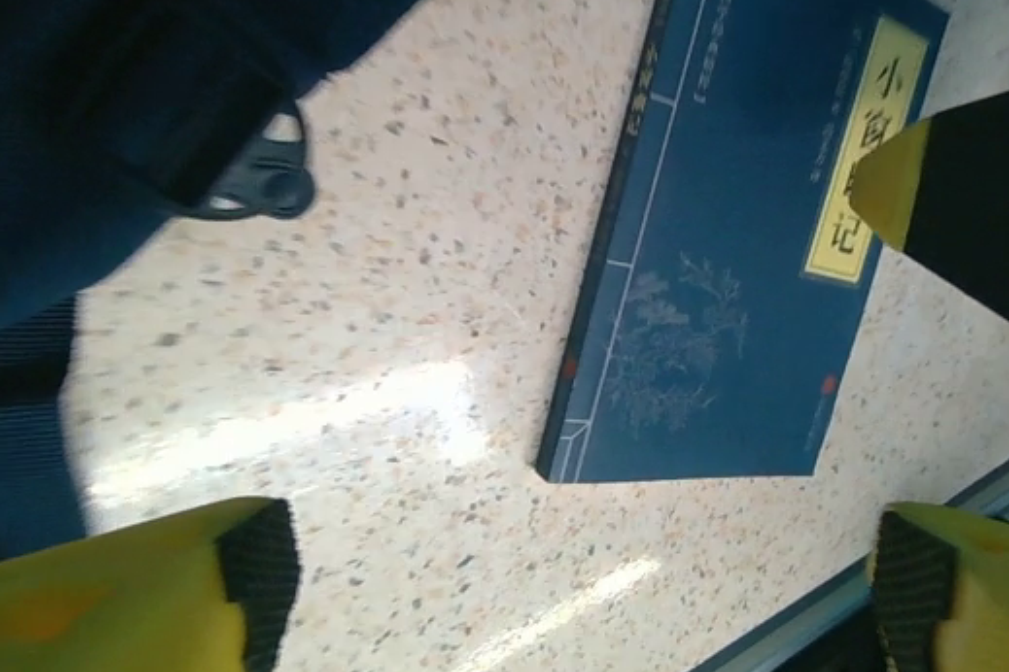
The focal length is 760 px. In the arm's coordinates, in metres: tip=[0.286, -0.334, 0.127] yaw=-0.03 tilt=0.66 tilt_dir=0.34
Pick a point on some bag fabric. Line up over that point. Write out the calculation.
Bag fabric: pixel (179, 10)
Spot straight below the gripper: (306, 310)
Gap right in the image ≈ -0.026 m
Gap up in the image ≈ 0.066 m
Image right, in the arm's axes = (cos(yaw), sin(yaw)) = (cos(-0.03), sin(-0.03)) = (1.000, -0.030)
Image up, in the arm's axes = (-sin(yaw), cos(yaw)) = (0.030, 1.000)
Move = gap right · image right + gap up · image up = -0.026 · (1.000, -0.030) + 0.066 · (0.030, 1.000) = (-0.024, 0.067) m
Target = tip + move = (0.286, -0.334) + (-0.024, 0.067) = (0.262, -0.267) m
Distance to move = √((-0.024)² + 0.067²) = 0.071 m
Lined up already (within 0.02 m)? 0.071 ≥ 0.02, so no
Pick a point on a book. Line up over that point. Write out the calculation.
Book: pixel (724, 224)
Spot straight below the gripper: (306, 310)
Gap right in the image ≈ 0.129 m
Gap up in the image ≈ 0.008 m
Image right, in the arm's axes = (cos(yaw), sin(yaw)) = (cos(-0.03), sin(-0.03)) = (1.000, -0.030)
Image up, in the arm's axes = (-sin(yaw), cos(yaw)) = (0.030, 1.000)
Move = gap right · image right + gap up · image up = 0.129 · (1.000, -0.030) + 0.008 · (0.030, 1.000) = (0.129, 0.004) m
Target = tip + move = (0.286, -0.334) + (0.129, 0.004) = (0.415, -0.330) m
Distance to move = √(0.129² + 0.004²) = 0.129 m
Lined up already (within 0.02 m)? 0.129 ≥ 0.02, so no
